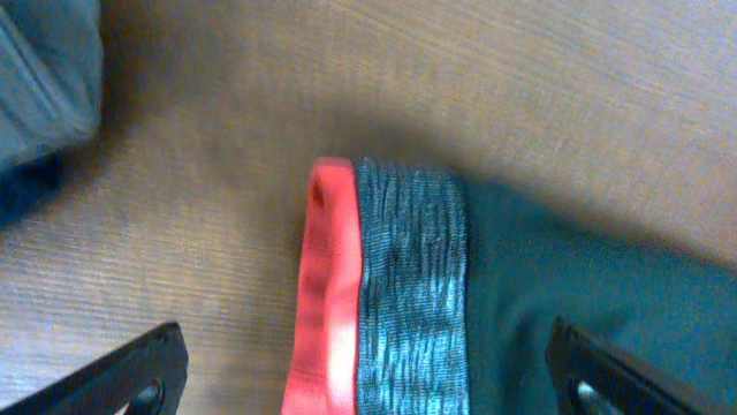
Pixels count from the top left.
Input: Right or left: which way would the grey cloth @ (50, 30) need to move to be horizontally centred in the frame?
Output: Right
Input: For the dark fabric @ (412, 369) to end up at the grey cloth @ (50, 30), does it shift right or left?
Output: Left
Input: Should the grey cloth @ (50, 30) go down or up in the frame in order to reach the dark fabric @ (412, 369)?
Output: Down
